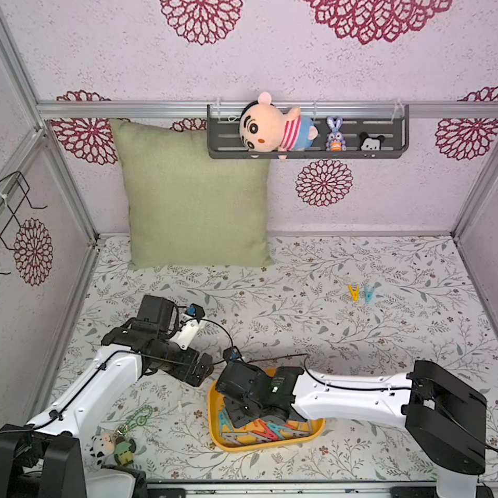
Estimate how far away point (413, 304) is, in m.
1.077
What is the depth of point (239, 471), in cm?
80.4
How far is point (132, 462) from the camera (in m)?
0.810
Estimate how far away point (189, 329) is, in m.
0.798
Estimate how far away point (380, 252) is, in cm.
120.1
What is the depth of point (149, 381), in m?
0.930
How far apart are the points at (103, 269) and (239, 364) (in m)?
0.686
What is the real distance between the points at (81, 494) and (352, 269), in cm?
90.4
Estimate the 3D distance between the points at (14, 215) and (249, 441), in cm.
70.0
